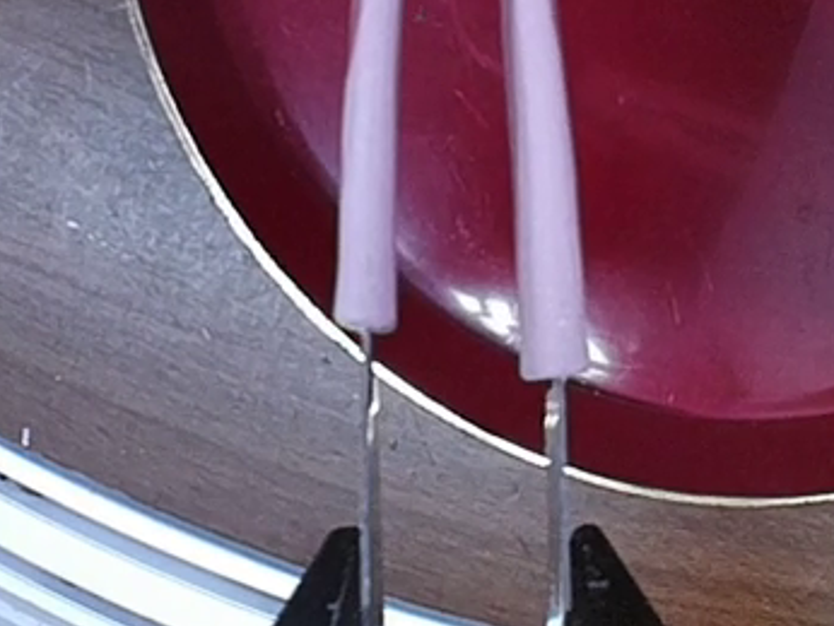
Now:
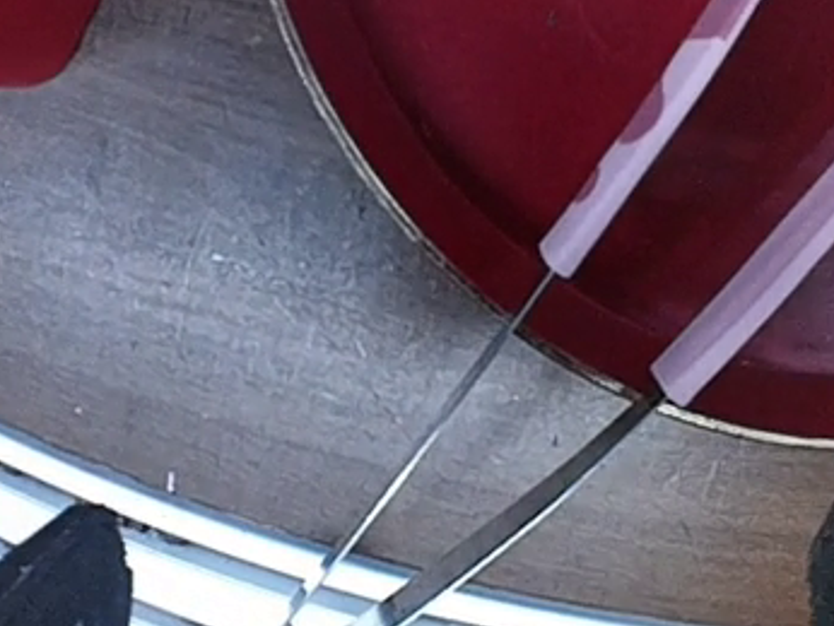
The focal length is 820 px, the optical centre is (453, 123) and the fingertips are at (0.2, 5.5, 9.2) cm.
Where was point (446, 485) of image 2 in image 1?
[285, 474]
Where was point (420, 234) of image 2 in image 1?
[250, 238]
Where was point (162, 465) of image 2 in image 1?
[18, 420]
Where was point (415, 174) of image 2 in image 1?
[260, 172]
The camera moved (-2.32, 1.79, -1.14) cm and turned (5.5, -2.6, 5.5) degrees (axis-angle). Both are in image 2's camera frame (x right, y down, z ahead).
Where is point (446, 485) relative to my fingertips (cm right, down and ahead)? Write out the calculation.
Match in image 1: (285, 474)
Lens distortion: large, but it mostly cancels out here
Without the rotation = (285, 474) rotated by (-5.5, 2.6, -5.5) degrees = (356, 582)
Disparity in y = 582 - 485 = 97 px
Pixels from centre = 582 - 123 = 459 px
Depth = (focal length · move down - pixels from centre · move ahead) / disparity = (820 · 1.79 - 459 · (-1.14)) / 97 = (1467.8 - (-523.26)) / 97 = 1991.06 / 97 = 20.5 cm
Right of the camera ≈ -0.2 cm
Down from the camera ≈ 9.7 cm
From the fingertips = (right, down, depth) - fingertips = (-0.2, 9.7, 20.5) - (0.2, 5.5, 9.2) = (-0.4, 4.2, 11.3) cm
Would the fingertips close on that exact spot? no
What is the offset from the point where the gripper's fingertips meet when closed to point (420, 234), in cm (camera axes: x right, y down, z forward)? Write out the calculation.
Match in image 1: (250, 238)
Lens distortion: small
Without the rotation = (250, 238) rotated by (-5.5, 2.6, -5.5) degrees = (301, 335)
Disparity in x = 301 - 420 = -119 px
Pixels from centre = 301 - 453 = -152 px
Depth = (focal length · move right - pixels from centre · move ahead) / disparity = (820 · (-2.32) - (-152) · (-1.14)) / (-119) = (-1902.4 - 173.28) / (-119) = -2075.68 / (-119) = 17.4 cm
Right of the camera = (x - centre x) · depth / focal length = (420 - 453) · 17.4 / 820 = -0.7 cm
Down from the camera = (y - centre y) · depth / focal length = (234 - 123) · 17.4 / 820 = 2.4 cm
From the fingertips = (right, down, depth) - fingertips = (-0.7, 2.4, 17.4) - (0.2, 5.5, 9.2) = (-0.9, -3.1, 8.2) cm
Would the fingertips close on that exact spot? no
